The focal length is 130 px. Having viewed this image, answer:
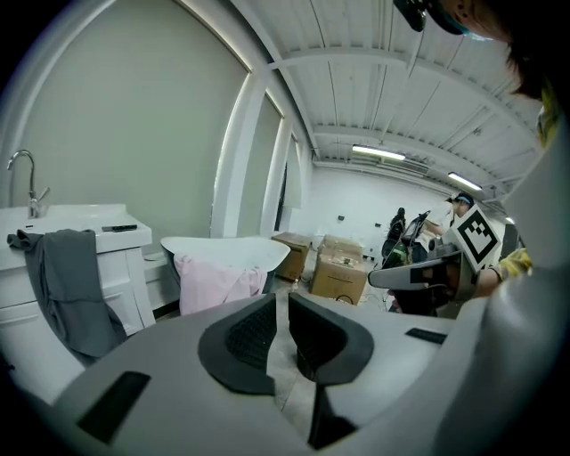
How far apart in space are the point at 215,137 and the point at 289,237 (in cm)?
150.6

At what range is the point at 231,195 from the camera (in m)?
1.223

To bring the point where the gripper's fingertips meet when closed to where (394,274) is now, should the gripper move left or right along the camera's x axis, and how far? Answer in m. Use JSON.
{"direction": "right", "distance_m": 0.135}

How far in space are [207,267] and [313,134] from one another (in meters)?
3.177

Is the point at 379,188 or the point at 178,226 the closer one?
the point at 178,226

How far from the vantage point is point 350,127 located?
2.185 m

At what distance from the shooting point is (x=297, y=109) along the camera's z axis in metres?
2.067

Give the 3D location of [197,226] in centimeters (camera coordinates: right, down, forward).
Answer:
(-79.5, -0.9, 114.1)

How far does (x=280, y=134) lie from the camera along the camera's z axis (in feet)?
6.495

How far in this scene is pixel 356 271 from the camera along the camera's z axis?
1.257 meters

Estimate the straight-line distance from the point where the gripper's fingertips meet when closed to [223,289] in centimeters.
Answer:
42.7

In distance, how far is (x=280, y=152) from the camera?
2.012 m

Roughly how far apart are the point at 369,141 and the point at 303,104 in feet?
5.504

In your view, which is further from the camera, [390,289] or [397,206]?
[397,206]

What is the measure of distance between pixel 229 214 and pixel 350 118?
273.0cm

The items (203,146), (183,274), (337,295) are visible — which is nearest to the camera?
(183,274)

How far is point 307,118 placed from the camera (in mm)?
2077

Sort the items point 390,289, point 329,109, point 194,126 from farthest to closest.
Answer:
point 329,109
point 194,126
point 390,289

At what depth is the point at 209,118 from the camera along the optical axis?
93.3 cm

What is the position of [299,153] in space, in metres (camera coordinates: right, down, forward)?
(0.386, -1.625, 2.714)

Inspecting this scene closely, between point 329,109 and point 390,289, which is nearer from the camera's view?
point 390,289

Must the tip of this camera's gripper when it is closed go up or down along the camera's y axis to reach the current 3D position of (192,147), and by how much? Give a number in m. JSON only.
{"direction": "up", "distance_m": 0.722}

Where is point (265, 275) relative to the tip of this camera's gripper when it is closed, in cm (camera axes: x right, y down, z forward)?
(-8.0, 16.1, 46.7)

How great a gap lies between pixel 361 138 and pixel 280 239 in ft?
8.443

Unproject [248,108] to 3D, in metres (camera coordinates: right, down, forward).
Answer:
(-0.339, -1.226, 1.088)

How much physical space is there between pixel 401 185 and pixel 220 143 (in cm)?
451.4

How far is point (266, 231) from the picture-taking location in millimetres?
2154
